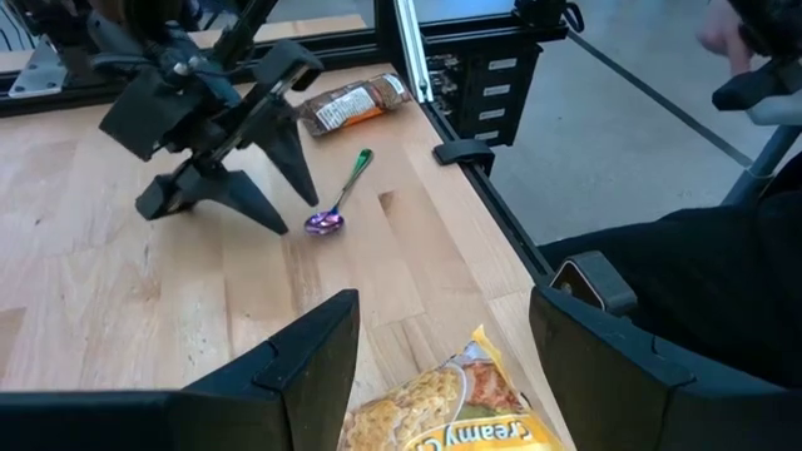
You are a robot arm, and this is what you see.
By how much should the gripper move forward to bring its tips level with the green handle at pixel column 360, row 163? 12.2 in.
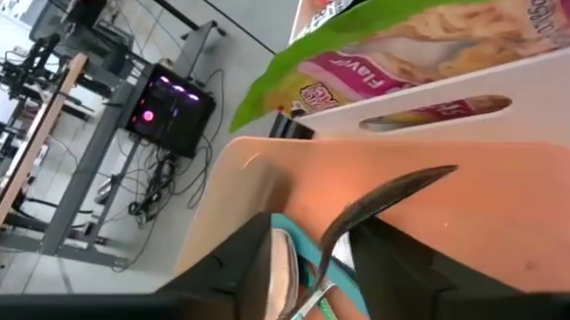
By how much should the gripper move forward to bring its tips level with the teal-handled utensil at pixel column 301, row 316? 2.4 in.
